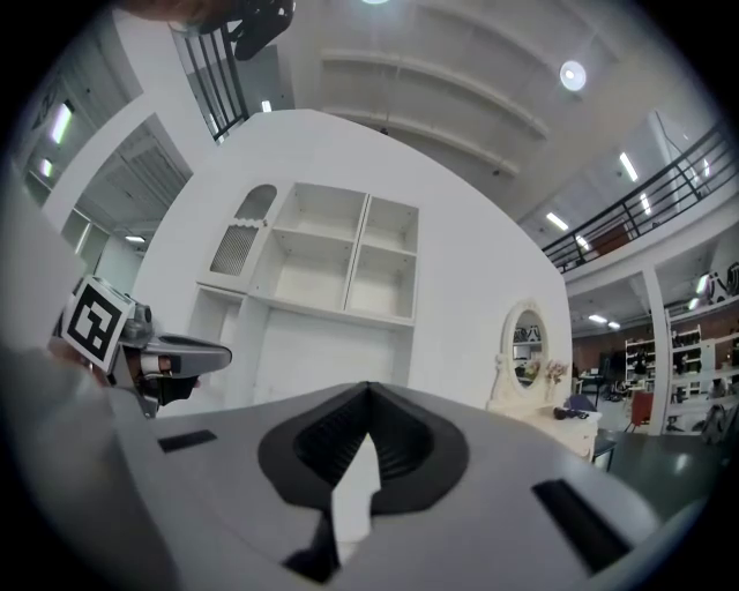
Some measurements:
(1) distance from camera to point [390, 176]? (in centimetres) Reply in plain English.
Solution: 120.4 centimeters.
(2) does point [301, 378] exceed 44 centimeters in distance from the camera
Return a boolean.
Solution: True
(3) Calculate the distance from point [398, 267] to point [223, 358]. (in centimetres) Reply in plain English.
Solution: Straight line: 82.0 centimeters.
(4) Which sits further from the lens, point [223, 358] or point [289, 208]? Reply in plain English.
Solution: That would be point [289, 208].
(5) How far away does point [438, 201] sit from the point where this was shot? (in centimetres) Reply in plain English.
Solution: 121.4 centimeters.
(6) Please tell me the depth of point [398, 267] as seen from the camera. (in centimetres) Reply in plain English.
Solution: The camera is 88.9 centimeters from point [398, 267].
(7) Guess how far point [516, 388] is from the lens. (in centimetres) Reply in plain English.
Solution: About 87.6 centimeters.
